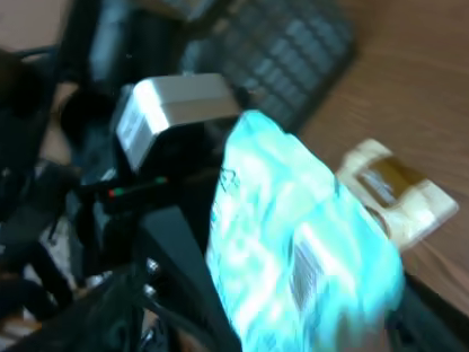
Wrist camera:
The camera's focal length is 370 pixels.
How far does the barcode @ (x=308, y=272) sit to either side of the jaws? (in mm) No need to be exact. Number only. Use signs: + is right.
+9
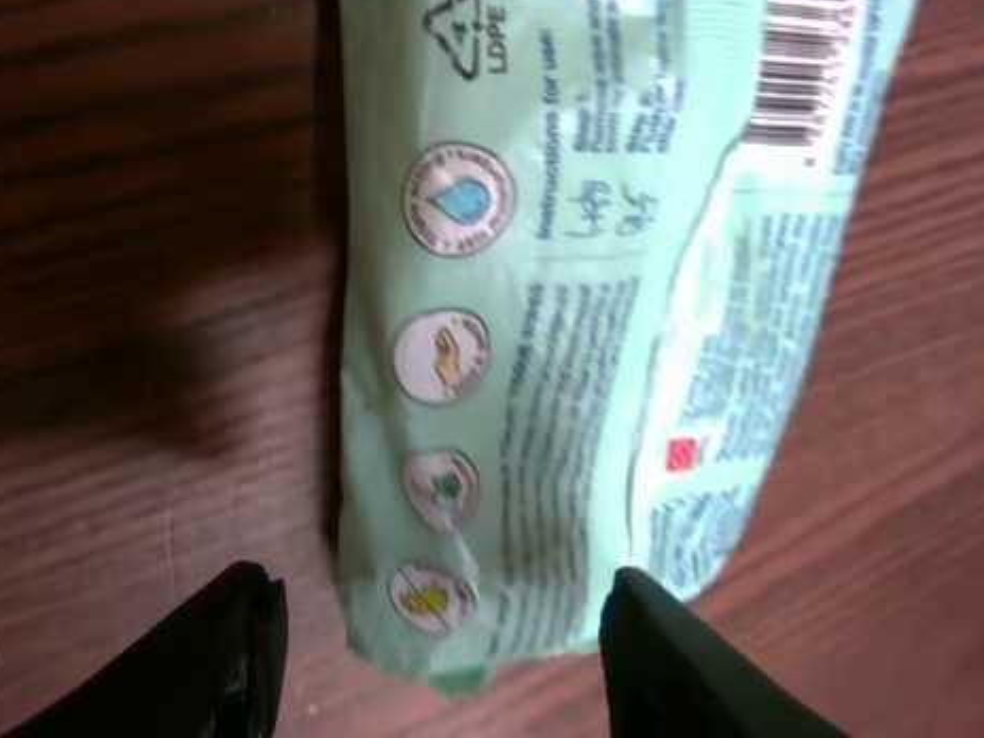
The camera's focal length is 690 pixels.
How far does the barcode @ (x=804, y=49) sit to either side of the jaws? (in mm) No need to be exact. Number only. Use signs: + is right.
+47
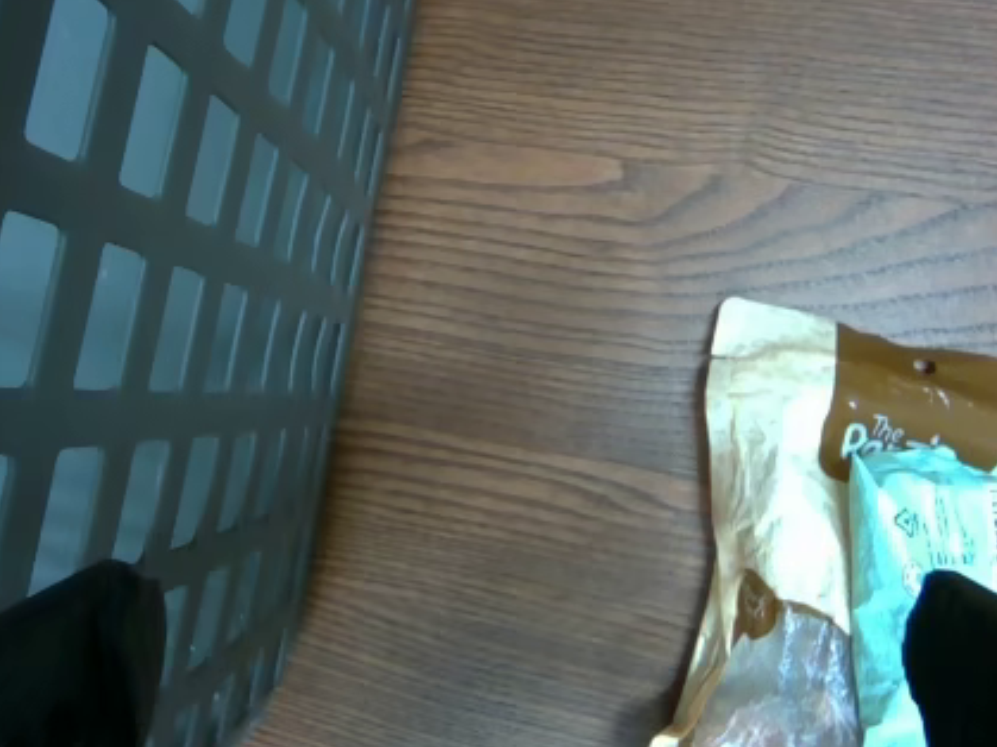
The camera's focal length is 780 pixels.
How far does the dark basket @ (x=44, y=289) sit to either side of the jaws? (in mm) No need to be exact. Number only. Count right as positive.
-71
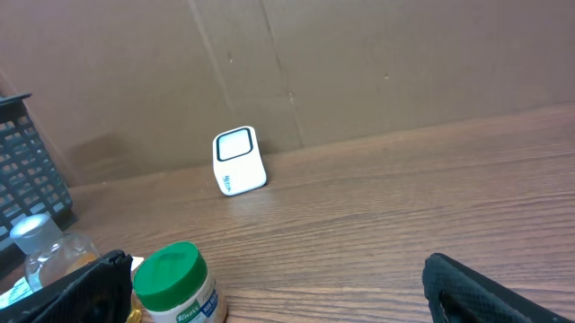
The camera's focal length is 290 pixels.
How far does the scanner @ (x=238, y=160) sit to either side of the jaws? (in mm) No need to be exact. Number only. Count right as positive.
-88
